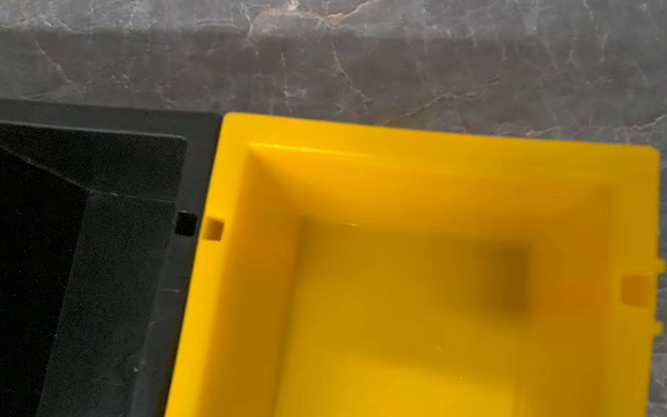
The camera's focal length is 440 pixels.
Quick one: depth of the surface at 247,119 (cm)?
13
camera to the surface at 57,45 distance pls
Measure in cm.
26
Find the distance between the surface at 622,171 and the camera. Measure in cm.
11
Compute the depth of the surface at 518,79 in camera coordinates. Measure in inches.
8
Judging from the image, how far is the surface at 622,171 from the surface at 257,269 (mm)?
110
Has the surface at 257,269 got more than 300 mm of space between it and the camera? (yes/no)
no
